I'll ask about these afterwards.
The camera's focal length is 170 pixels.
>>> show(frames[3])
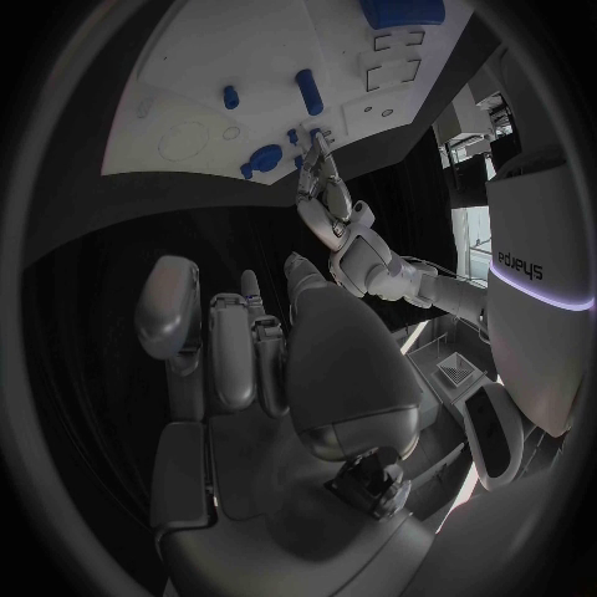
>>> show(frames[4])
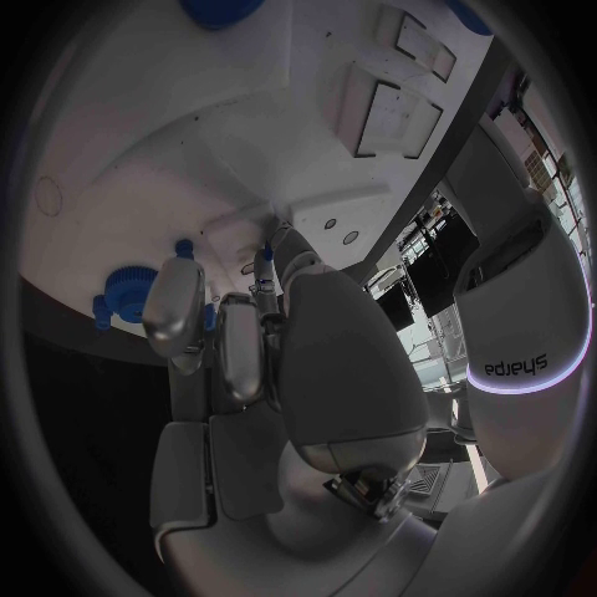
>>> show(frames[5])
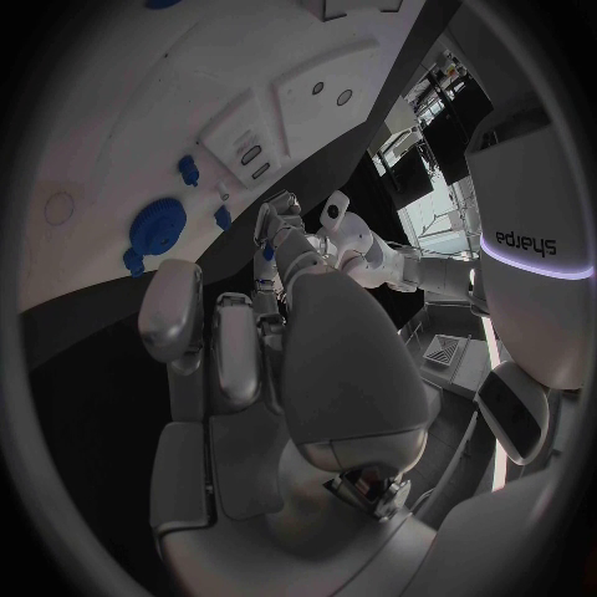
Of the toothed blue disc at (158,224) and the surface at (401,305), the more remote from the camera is the surface at (401,305).
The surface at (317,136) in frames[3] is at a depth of 8.4in.
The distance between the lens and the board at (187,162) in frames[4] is 2.5in.
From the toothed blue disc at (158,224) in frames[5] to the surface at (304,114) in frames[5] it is 6.6in.
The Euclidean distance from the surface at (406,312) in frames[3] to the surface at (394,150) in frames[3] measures 49.2in.
